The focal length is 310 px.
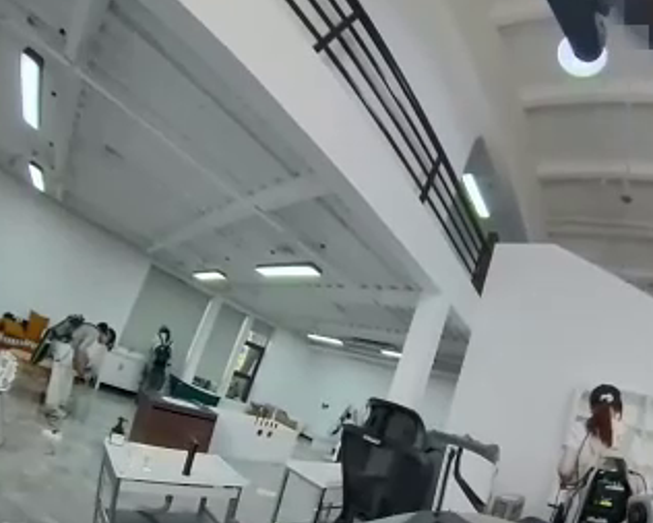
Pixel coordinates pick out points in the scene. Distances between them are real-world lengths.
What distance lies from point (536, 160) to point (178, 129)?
17.953 ft

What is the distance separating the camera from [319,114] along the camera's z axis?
6.377ft

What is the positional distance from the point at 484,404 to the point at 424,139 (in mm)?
2841

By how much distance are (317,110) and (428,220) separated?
1347 millimetres

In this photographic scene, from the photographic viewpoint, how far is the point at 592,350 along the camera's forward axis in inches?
90.04

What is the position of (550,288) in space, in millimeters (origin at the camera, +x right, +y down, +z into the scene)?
(2536, 173, 3002)

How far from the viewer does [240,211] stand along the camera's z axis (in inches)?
137.78

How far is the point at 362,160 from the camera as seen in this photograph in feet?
7.187

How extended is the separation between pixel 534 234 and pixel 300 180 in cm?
478.6

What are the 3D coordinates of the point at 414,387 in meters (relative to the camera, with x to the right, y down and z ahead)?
(0.754, 1.118, 2.562)

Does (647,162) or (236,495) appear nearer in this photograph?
(236,495)

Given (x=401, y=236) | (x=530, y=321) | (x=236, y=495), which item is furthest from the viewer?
(x=530, y=321)

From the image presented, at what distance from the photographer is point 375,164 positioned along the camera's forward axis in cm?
227.1

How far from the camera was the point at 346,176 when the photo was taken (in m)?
2.099

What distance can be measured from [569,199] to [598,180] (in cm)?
74.2

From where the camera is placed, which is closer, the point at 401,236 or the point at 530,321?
the point at 401,236

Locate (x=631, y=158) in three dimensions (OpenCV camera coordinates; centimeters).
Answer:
(474.3, -219.5, 374.9)

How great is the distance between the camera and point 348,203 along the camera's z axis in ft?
7.632

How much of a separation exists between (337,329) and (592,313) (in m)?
4.649

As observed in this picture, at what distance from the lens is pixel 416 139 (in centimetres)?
294.9

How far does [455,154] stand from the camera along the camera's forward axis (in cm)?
367.3

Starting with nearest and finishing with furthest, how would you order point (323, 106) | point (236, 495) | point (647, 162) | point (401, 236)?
point (236, 495) → point (323, 106) → point (401, 236) → point (647, 162)

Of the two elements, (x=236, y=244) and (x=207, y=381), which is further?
(x=207, y=381)
